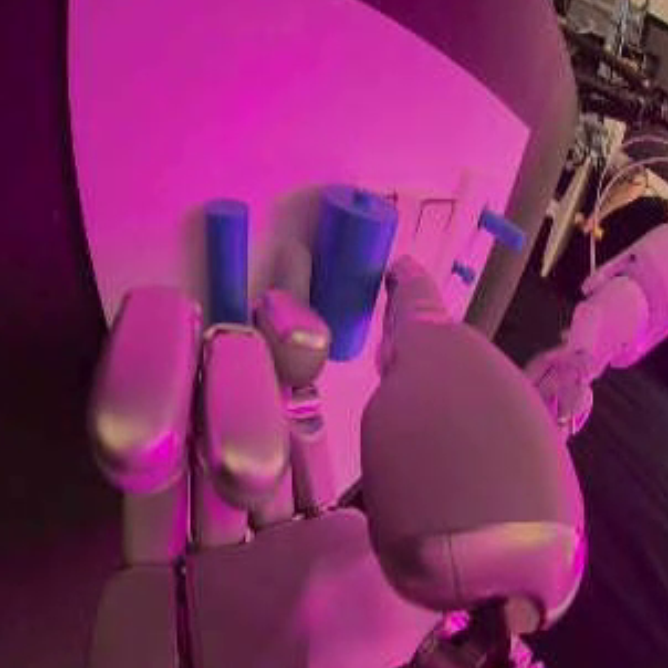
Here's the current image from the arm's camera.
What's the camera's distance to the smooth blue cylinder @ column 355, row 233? 106 mm
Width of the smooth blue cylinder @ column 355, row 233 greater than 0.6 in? Yes
